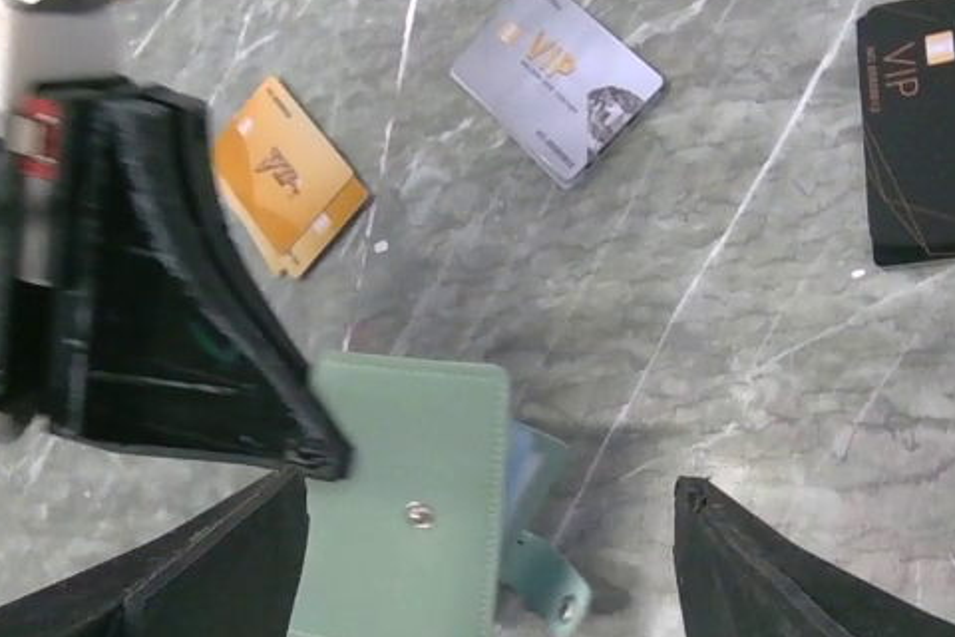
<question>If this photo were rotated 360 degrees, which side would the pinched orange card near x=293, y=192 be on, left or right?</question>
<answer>left</answer>
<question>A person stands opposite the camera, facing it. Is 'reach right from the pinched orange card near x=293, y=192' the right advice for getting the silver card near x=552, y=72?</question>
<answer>no</answer>
